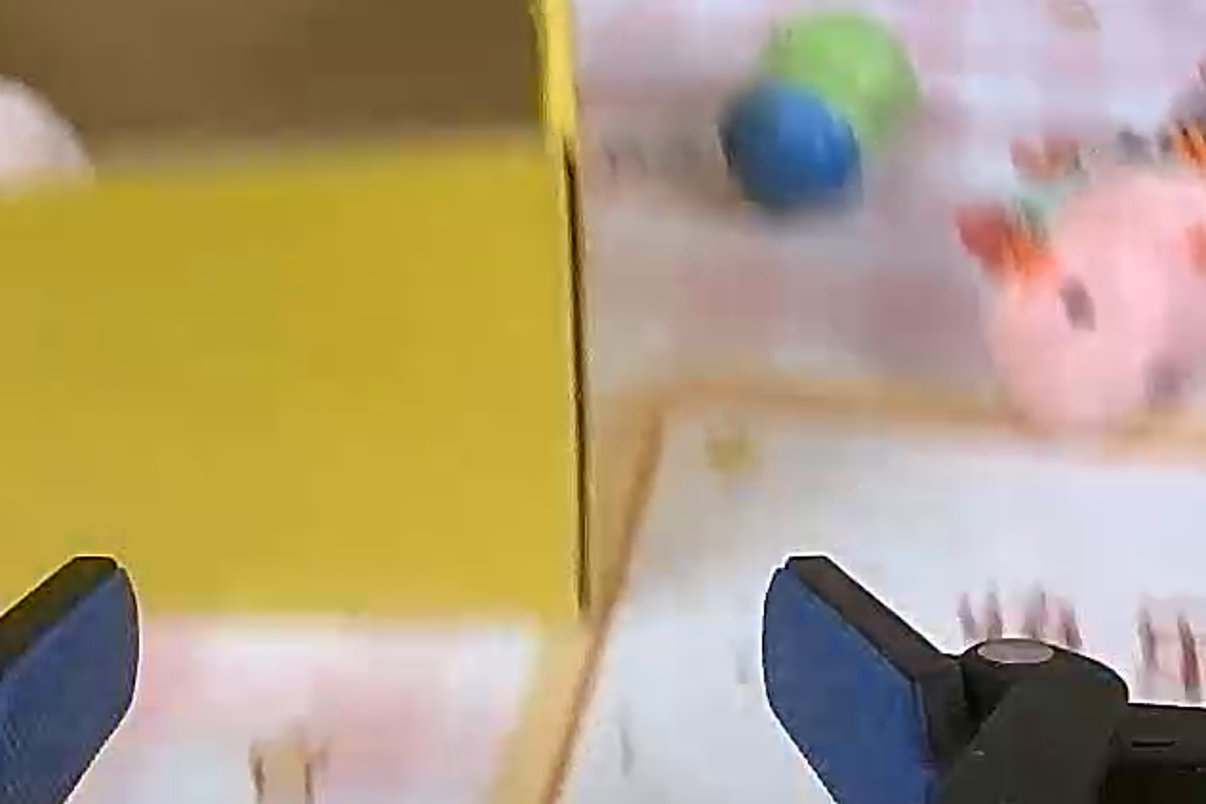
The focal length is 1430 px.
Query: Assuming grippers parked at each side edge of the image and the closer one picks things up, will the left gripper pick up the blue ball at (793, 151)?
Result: no
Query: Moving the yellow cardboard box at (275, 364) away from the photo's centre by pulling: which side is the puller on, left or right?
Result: left
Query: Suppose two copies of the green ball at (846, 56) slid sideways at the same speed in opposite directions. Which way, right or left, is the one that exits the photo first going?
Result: right
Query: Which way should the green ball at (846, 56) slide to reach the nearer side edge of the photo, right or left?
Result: right
